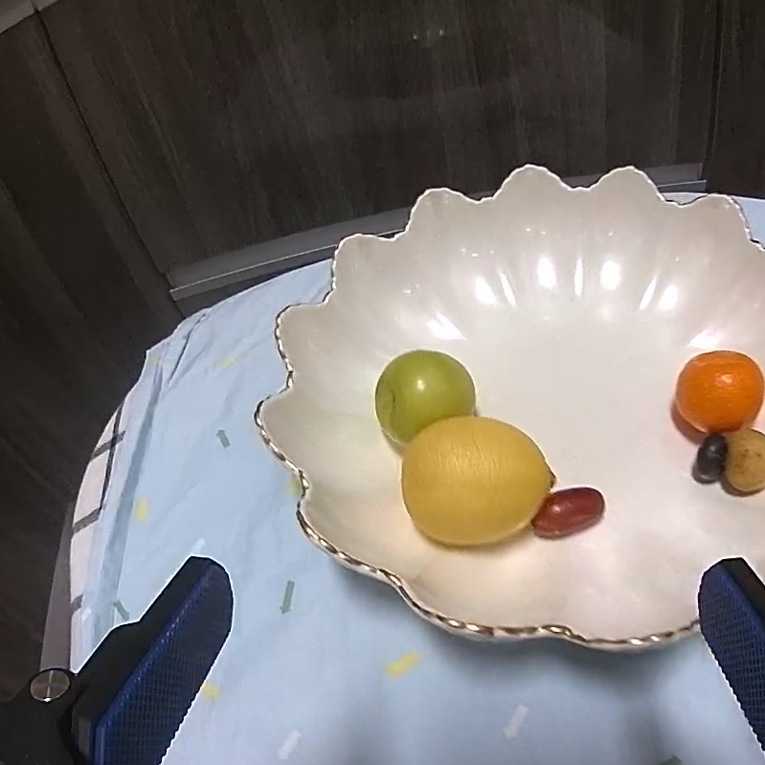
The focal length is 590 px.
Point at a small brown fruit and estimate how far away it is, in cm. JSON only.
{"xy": [749, 461], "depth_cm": 24.0}
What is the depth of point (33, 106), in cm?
37.6
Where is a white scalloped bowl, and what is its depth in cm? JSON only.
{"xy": [568, 282], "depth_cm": 34.9}
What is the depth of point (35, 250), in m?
0.482
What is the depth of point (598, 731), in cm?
20.4
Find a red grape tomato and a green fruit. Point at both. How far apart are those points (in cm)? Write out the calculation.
Red grape tomato: pixel (568, 510), depth ≈ 24.9 cm
Green fruit: pixel (425, 393), depth ≈ 27.1 cm
Gap in the image plane ≈ 8.1 cm
Depth gap = 27.1 - 24.9 = 2.2 cm
Straight-line distance = √(gap in the image plane² + depth gap²) = √(8.1² + 2.2²) = 8.4 cm
